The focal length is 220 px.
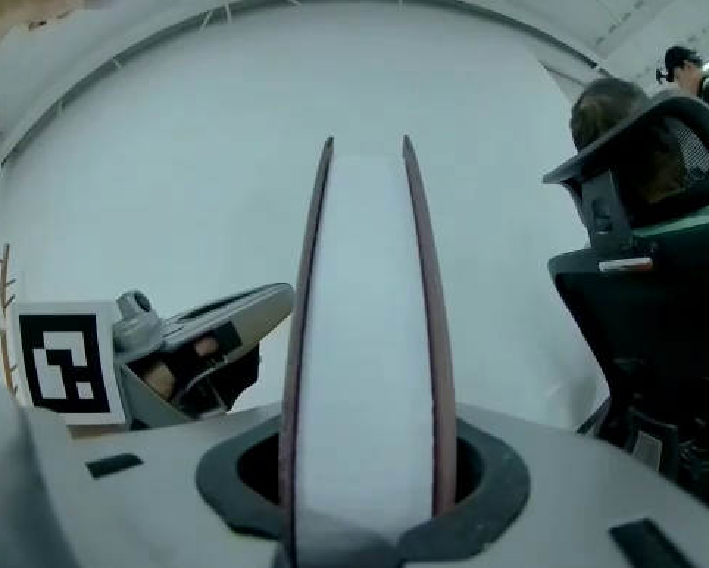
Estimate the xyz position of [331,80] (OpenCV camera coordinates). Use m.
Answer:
(-0.094, -0.782, 0.675)

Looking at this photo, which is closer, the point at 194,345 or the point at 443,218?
the point at 194,345

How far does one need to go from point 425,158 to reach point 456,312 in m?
0.53

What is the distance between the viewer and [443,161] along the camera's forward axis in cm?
68.7

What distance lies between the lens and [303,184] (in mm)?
637

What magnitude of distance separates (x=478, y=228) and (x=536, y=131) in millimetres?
713

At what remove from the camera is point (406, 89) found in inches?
27.59

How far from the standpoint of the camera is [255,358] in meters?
0.18

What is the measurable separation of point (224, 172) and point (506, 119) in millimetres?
1172

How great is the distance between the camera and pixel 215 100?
63.2cm

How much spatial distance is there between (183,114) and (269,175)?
523 millimetres

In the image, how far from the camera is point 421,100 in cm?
70.2

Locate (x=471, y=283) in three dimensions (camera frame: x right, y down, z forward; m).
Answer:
(0.377, -0.002, 0.665)

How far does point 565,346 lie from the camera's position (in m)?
0.69

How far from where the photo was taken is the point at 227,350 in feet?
0.40

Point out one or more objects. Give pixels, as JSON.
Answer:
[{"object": "book", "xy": [365, 346]}]

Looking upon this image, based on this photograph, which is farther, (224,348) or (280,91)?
(280,91)
